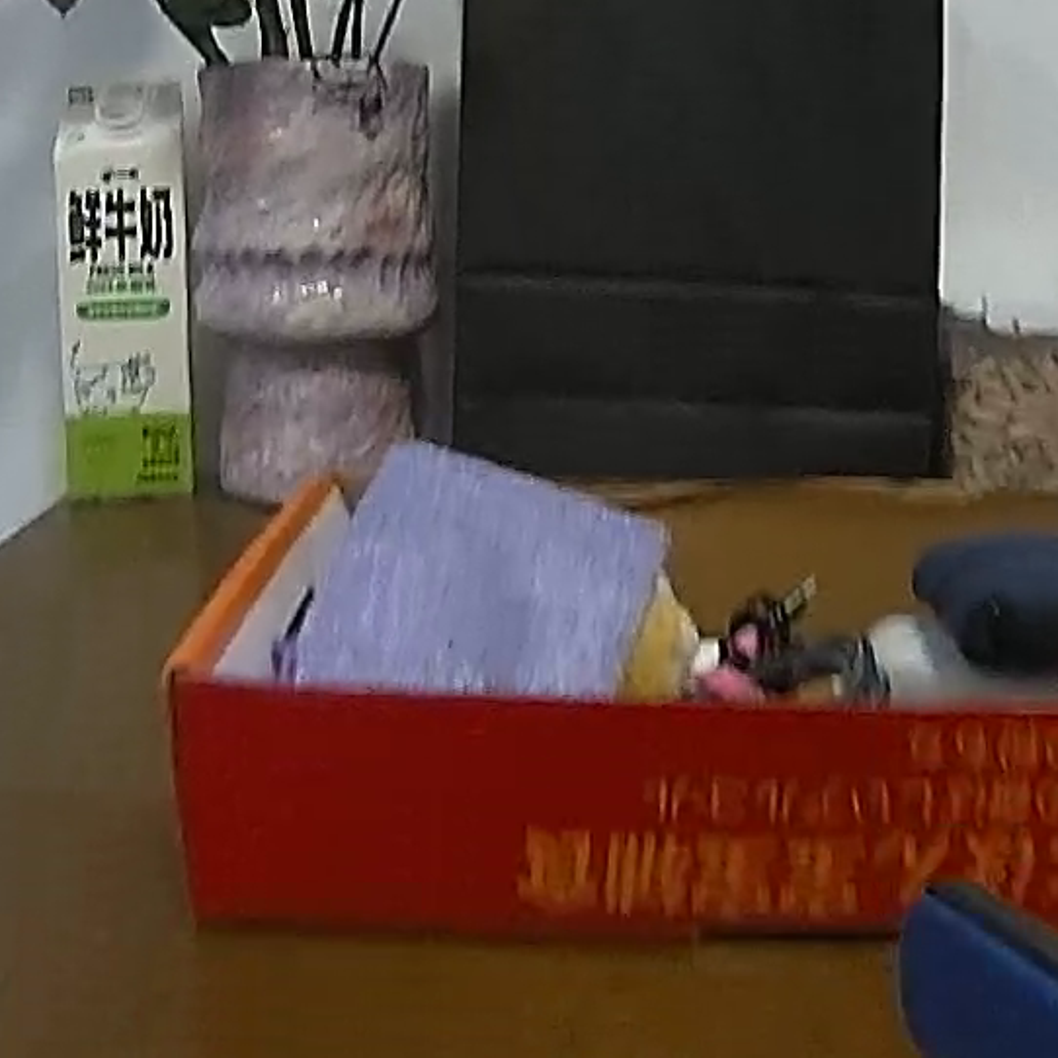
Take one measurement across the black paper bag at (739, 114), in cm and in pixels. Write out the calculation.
Physical span ≈ 25.1 cm
Edge pixels: (459, 114), (941, 114)
Span in pixels = 941 − 459 = 482 px
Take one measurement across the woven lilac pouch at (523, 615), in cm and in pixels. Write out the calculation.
Physical span ≈ 9.3 cm
Edge pixels: (336, 553), (627, 650)
Span in pixels = √((627 − 336)² + (650 − 553)²) = 307 px
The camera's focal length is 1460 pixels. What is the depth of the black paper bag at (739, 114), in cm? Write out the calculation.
Distance = focal length × physical span / span in pixels = 1460 × 25.1 / 482 = 76.0 cm
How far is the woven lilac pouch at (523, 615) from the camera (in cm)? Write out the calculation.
Distance = focal length × physical span / span in pixels = 1460 × 9.3 / 307 = 44.2 cm
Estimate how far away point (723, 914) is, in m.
0.353
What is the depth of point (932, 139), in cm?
70.1
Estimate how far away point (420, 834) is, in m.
0.352
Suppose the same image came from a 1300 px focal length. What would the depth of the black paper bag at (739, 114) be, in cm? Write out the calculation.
Distance = focal length × physical span / span in pixels = 1300 × 25.1 / 482 = 67.7 cm
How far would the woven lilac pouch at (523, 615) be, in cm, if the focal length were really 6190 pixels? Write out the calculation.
Distance = focal length × physical span / span in pixels = 6190 × 9.3 / 307 = 187.5 cm
